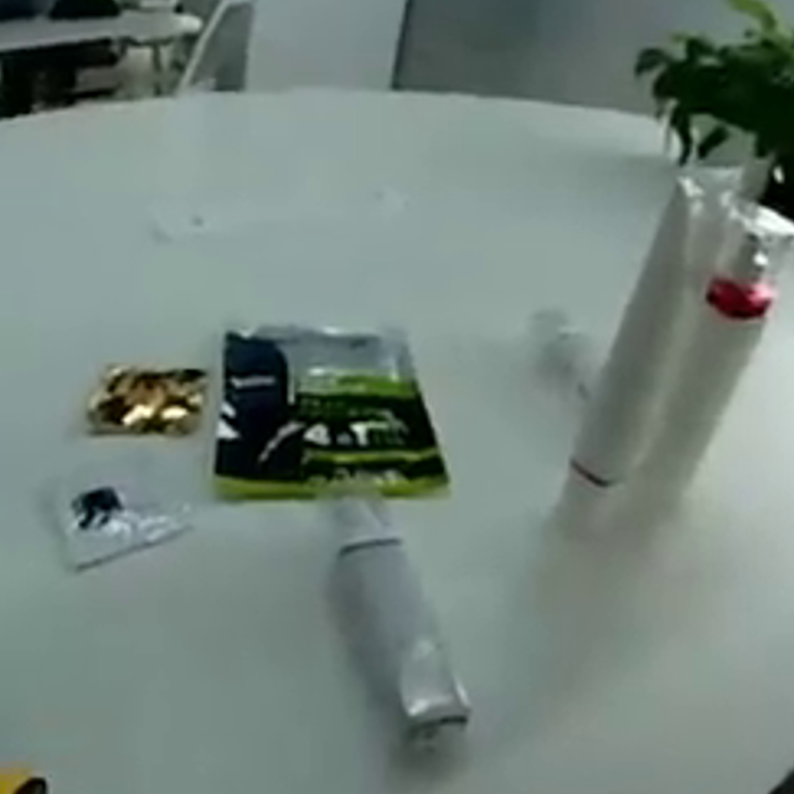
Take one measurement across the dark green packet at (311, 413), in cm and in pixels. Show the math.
Real span ≈ 11.8 cm
Edges: (220, 413), (429, 413)
Apparent span = 429 − 220 = 209 px
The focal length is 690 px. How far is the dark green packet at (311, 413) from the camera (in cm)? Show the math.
Depth = focal length × real span / apparent span = 690 × 11.8 / 209 = 39.0 cm
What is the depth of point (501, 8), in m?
2.851
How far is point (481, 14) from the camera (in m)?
2.945
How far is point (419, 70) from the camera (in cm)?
338.3
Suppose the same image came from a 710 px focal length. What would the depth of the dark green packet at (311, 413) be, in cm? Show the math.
Depth = focal length × real span / apparent span = 710 × 11.8 / 209 = 40.1 cm
